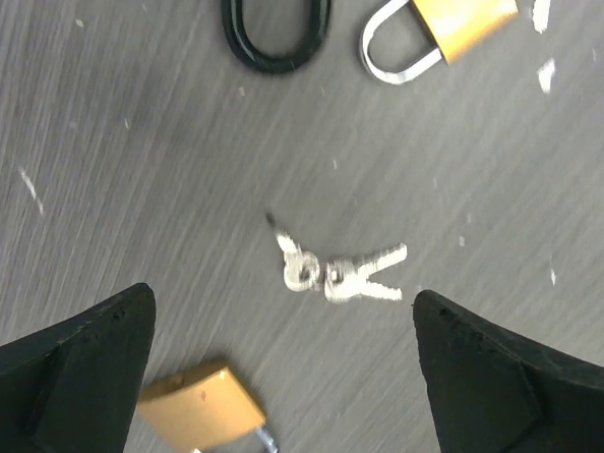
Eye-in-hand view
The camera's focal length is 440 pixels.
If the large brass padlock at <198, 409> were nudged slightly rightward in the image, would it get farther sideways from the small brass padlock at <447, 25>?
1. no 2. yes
1
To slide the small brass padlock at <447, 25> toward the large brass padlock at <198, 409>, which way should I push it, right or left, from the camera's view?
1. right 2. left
2
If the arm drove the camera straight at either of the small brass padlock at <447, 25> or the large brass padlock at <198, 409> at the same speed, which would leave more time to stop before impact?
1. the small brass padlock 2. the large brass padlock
2
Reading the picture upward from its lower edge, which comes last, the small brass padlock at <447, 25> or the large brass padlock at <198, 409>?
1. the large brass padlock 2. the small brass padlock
2
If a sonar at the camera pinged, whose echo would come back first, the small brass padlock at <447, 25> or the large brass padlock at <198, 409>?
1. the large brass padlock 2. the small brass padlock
2
